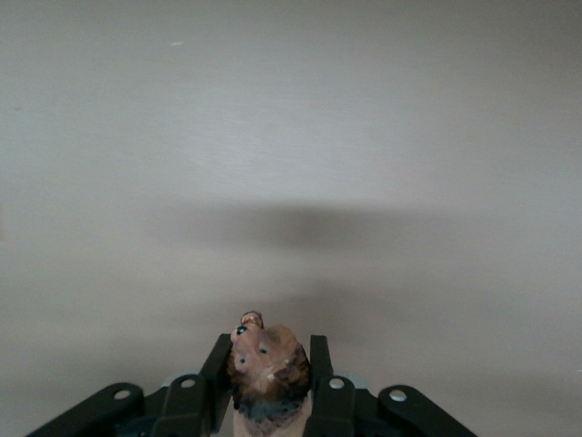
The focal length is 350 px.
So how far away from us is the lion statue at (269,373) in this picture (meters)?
0.145 meters
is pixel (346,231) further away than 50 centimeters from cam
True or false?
False
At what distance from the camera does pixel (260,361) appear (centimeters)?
14.7 centimeters
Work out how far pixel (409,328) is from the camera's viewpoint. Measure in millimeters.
265 millimeters
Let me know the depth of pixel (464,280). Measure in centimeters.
25.8 centimeters
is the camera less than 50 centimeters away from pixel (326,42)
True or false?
True
